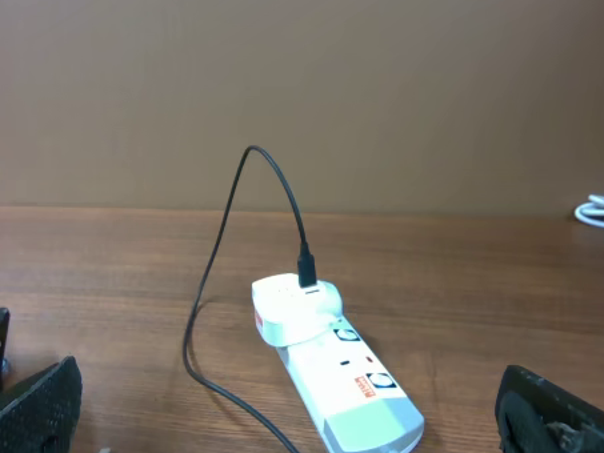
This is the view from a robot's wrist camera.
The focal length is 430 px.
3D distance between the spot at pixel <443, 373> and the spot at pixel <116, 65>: 546 mm
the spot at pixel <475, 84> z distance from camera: 552 mm
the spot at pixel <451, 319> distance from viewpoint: 412 mm
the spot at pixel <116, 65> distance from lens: 577 mm
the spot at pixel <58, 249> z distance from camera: 545 mm
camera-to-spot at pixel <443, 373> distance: 349 mm
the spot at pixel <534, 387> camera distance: 83 mm
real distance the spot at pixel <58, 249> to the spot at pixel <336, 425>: 442 mm
